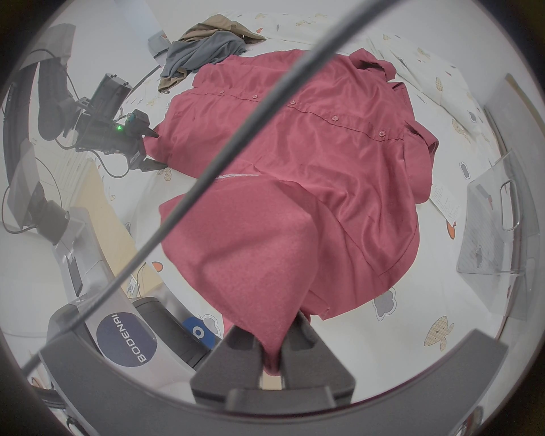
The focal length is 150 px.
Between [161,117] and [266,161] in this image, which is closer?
[266,161]

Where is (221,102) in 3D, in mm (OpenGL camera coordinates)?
(-116, 267, -275)

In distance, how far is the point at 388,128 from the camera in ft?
0.62

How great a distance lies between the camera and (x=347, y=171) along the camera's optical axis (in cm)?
17.9

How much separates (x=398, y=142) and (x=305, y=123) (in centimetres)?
16.1

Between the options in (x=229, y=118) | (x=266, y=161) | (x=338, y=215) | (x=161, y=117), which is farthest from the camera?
(x=161, y=117)

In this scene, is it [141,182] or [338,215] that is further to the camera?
[141,182]

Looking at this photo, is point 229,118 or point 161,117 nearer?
point 229,118

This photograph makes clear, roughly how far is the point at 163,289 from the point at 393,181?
554 millimetres

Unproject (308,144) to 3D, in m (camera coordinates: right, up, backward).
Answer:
(0.056, 0.113, -0.208)

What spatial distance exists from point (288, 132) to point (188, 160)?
193mm

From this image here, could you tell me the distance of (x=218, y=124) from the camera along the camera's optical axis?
258 mm

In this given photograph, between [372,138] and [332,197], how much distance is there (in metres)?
0.14

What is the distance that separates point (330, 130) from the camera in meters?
0.21

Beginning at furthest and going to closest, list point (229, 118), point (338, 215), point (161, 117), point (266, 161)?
point (161, 117) → point (229, 118) → point (266, 161) → point (338, 215)

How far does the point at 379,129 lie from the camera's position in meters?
0.19

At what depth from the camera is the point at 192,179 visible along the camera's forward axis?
9.48 inches

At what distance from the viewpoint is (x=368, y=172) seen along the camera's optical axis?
179 mm

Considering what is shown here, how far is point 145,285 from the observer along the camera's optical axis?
606 millimetres

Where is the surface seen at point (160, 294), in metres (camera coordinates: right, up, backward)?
(-0.307, -0.208, -0.319)

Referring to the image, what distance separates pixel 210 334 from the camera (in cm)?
28.7

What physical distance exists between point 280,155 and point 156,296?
1.528 ft

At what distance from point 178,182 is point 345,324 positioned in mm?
355
